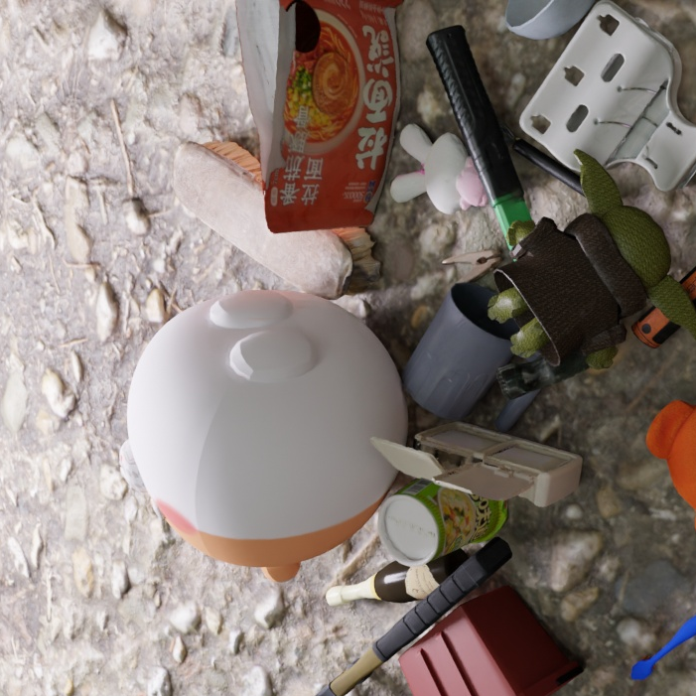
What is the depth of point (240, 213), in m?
0.93
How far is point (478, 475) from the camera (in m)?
0.78
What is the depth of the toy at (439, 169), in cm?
85.7
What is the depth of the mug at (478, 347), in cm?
85.7
